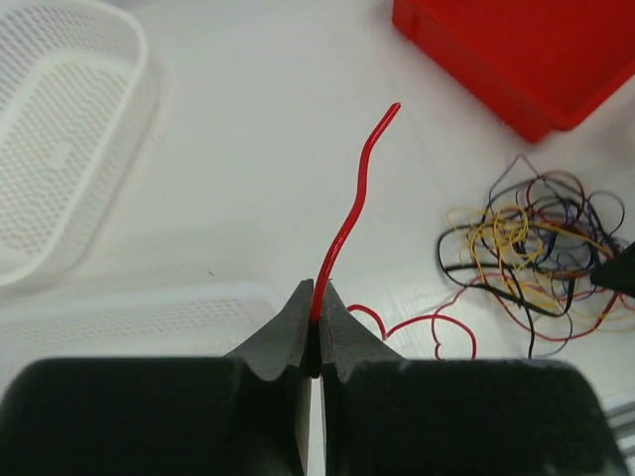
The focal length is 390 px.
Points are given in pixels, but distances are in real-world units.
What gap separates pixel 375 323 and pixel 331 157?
0.21m

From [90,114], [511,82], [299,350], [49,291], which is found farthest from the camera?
[90,114]

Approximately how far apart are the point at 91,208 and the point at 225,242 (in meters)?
0.16

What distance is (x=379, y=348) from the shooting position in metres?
0.08

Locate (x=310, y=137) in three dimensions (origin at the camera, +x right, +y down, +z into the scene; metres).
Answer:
(0.006, -0.144, 0.500)

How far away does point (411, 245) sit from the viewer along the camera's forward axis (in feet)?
1.49

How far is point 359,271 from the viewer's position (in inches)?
17.86

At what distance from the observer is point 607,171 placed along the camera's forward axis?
446 millimetres

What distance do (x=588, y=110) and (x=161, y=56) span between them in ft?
1.78

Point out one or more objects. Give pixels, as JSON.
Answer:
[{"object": "red strand", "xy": [345, 229]}]

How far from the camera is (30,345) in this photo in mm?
434

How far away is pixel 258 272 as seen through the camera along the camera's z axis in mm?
466

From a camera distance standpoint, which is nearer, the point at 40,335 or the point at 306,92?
the point at 40,335

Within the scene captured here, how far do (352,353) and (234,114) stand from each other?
0.49 m

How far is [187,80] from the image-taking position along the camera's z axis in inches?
21.16

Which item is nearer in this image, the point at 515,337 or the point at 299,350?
the point at 299,350

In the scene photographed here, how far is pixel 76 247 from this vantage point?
0.46 m

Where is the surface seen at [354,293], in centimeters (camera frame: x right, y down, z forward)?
(5.7, 5.2, 44.9)
